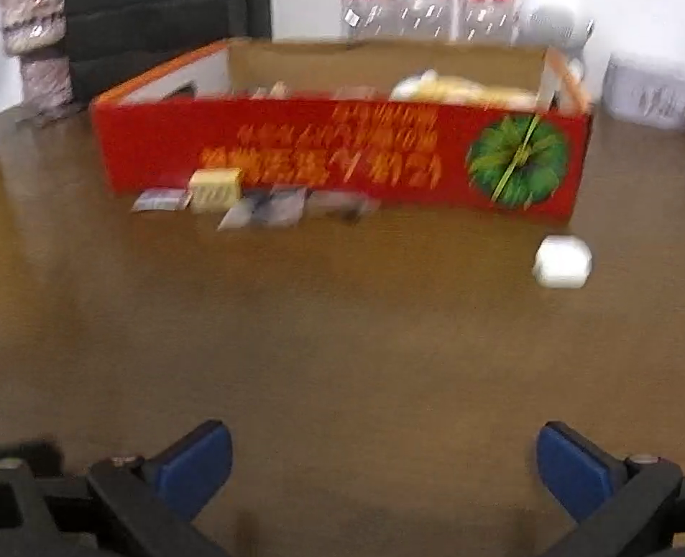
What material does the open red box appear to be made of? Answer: The open red box appears to be made of cardboard.
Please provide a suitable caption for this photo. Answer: A robotic gripper faces a red printed box and several small items on a brown tabletop.
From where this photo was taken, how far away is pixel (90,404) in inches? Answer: Around 7.9 inches.
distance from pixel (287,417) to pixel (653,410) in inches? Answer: Roughly 5.6 inches.
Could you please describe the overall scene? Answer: The slightly blurry photo shows a brown tabletop with an open red box, decorated with yellow-orange lettering and a green design, near the back. A small yellow block and some flat items lie in front of the box, and a small white object sits by itself to the right. Two dark gripper fingers with blue pads enter from the bottom corners, and clear containers are partly visible in the background.
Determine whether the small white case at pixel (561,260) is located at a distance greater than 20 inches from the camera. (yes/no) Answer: No
